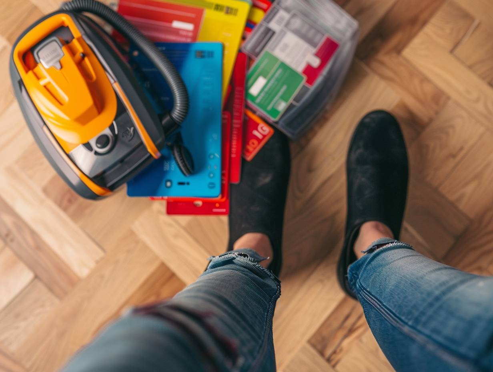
<question>ok so the spot at (99, 257) and the grey plastic housing, which one is further away from the camera in this shot</question>
<answer>The spot at (99, 257)</answer>
<question>Is the rolled jean cuff at (242, 265) set back farther from the camera than the black shoe at (374, 182)? (yes/no)</question>
<answer>No</answer>
<question>Find the depth of the red card at (237, 115).</question>
<answer>Approx. 71.2 centimeters</answer>
<question>From the blue card at (193, 127), how far is the red card at (237, 115)?</question>
<answer>Approx. 7.2 centimeters</answer>
